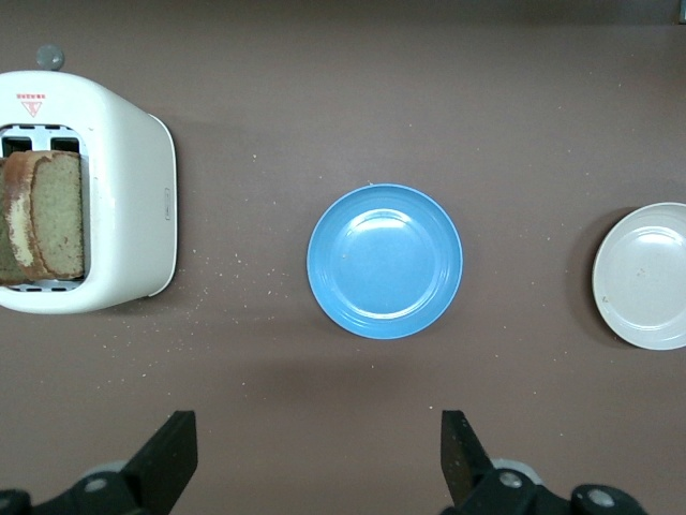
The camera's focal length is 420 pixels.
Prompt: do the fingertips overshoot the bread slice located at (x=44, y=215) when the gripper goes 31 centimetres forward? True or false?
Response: True

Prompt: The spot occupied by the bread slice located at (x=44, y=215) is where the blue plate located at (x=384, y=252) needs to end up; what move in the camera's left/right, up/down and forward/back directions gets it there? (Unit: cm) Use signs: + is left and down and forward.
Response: [28.4, -2.4, -22.6]

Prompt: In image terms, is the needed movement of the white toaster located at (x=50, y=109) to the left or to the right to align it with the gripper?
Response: right

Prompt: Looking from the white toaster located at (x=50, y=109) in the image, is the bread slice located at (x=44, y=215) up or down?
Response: down

